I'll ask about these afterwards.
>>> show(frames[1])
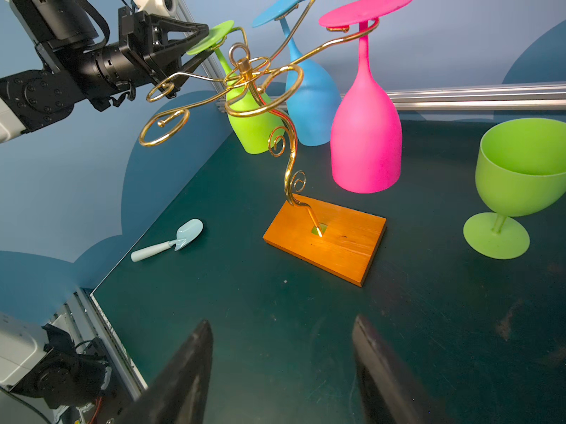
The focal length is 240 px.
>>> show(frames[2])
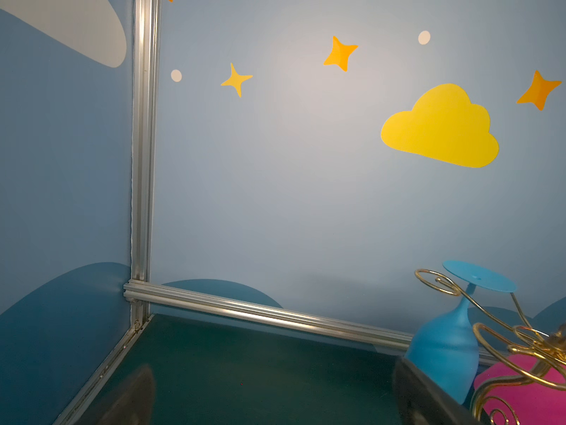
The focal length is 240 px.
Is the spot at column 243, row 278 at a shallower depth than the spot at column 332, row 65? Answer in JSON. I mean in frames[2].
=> {"value": false}
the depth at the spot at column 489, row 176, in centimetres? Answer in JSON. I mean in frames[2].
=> {"value_cm": 54.5}
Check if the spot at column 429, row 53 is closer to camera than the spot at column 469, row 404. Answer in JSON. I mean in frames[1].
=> {"value": false}
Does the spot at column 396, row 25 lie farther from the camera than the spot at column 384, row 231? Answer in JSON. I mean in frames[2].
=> {"value": false}
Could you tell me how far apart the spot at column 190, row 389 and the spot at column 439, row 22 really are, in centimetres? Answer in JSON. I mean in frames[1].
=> {"value_cm": 59.2}
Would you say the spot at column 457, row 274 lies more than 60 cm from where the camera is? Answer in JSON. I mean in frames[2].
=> {"value": false}
